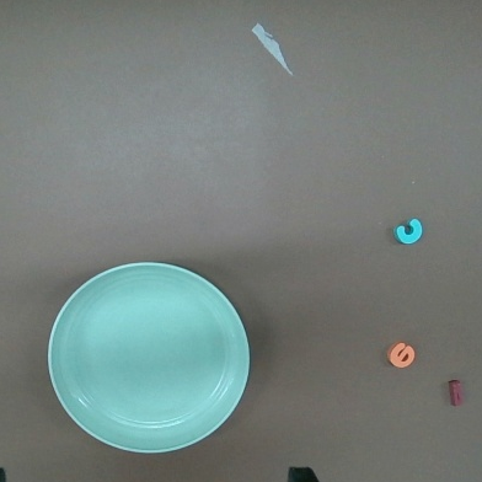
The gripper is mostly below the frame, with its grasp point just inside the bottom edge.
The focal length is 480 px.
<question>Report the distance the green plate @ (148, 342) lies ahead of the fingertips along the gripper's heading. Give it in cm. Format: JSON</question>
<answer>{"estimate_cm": 32.3}</answer>
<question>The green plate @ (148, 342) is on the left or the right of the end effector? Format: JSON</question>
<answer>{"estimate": "left"}</answer>
